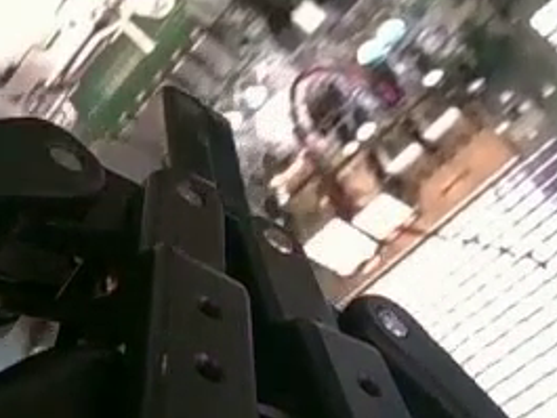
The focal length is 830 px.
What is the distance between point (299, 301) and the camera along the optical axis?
10.9cm

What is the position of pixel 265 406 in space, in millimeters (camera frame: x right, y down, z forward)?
(-2, 22, 93)

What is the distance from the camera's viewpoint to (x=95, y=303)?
10.3 cm

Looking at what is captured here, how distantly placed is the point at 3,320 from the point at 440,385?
0.06 m

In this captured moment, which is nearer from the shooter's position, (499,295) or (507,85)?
(499,295)

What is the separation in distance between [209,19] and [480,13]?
0.09m

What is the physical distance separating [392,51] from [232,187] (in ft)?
0.55

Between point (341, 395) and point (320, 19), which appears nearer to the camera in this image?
point (341, 395)

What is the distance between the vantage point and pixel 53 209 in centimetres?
10.1

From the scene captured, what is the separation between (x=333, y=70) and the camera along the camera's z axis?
28.6cm

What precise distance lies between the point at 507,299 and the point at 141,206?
0.568 feet

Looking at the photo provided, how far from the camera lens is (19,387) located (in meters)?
0.08

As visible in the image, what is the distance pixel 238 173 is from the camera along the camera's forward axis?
0.14 metres

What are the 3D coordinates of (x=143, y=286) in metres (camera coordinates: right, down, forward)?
(-0.015, 0.009, 0.092)

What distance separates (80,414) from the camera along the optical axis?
0.254ft

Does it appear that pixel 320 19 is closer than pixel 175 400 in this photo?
No

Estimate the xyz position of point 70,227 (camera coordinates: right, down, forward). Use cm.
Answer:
(-2.6, 0.2, 10.4)

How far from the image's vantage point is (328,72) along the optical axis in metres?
0.29

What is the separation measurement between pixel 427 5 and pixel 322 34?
3.5cm

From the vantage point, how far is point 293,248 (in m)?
0.12

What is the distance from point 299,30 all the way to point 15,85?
0.305ft

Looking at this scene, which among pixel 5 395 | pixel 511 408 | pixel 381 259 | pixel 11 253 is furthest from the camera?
pixel 381 259

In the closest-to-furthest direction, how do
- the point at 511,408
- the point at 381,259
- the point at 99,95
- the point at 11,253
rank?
the point at 11,253 < the point at 511,408 < the point at 99,95 < the point at 381,259
